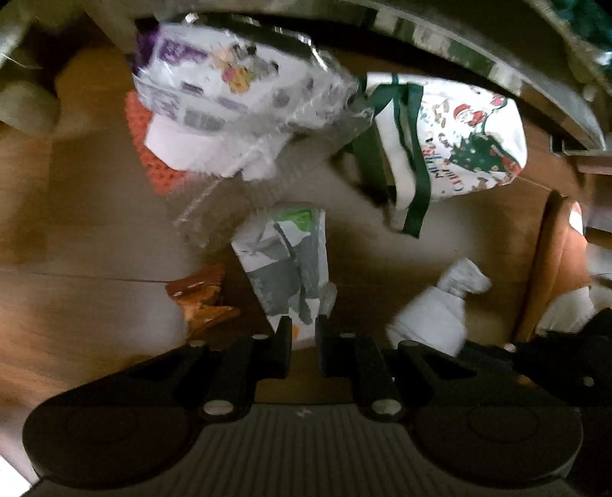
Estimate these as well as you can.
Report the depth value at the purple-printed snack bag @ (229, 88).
Estimated at 17.3 centimetres.
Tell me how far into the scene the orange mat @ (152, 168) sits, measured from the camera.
Maybe 21.0 centimetres.
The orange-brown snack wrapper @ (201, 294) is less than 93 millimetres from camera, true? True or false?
False
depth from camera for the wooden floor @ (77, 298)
Estimated at 22.4 centimetres.
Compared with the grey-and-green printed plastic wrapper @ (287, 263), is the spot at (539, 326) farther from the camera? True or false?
True
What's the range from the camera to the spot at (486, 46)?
Depth: 13.9 centimetres.
